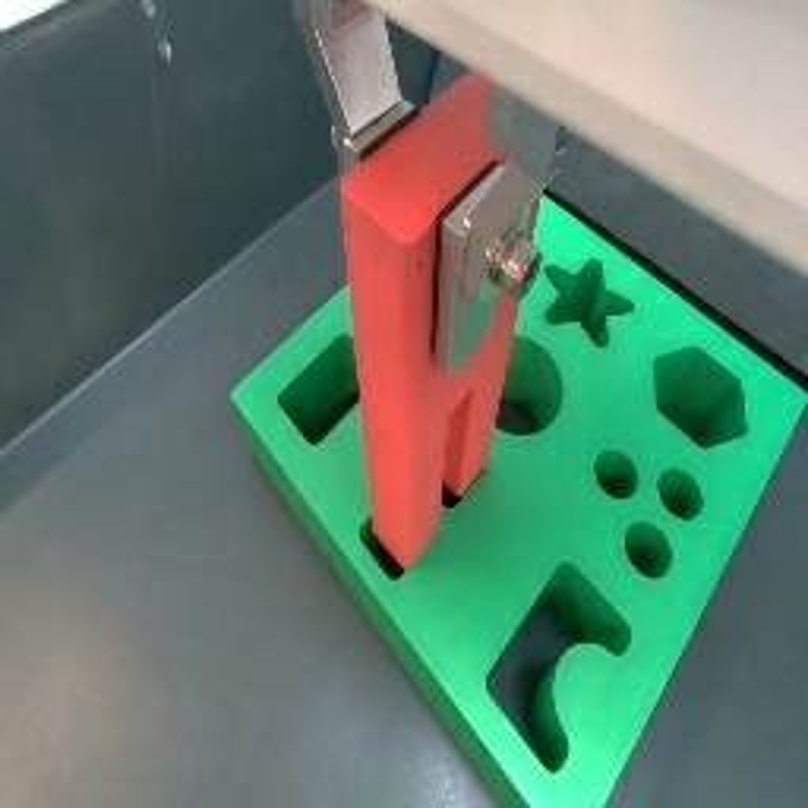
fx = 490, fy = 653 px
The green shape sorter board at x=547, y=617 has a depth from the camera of 269mm.
